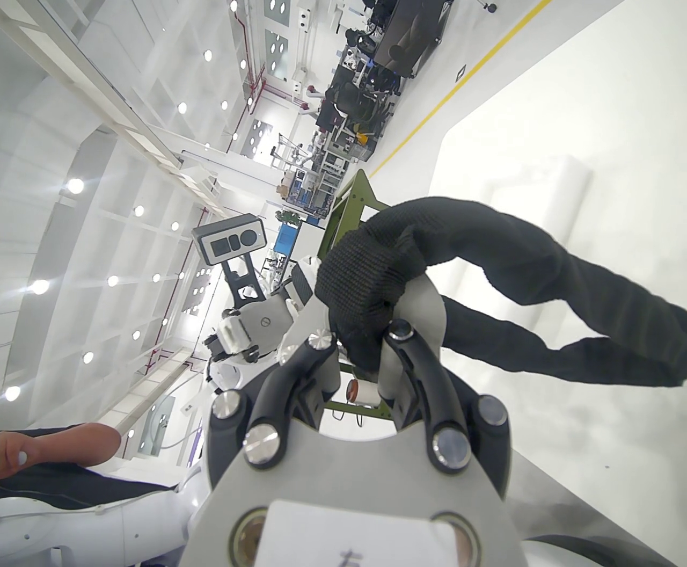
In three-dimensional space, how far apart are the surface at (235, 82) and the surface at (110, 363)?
~662 cm
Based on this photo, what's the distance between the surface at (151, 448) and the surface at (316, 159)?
~682 cm
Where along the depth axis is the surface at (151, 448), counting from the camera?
~492 cm
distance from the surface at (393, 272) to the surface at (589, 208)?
~35 cm
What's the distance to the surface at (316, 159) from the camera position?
~511 cm
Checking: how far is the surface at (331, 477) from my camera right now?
~5 cm
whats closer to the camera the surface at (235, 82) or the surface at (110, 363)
the surface at (110, 363)
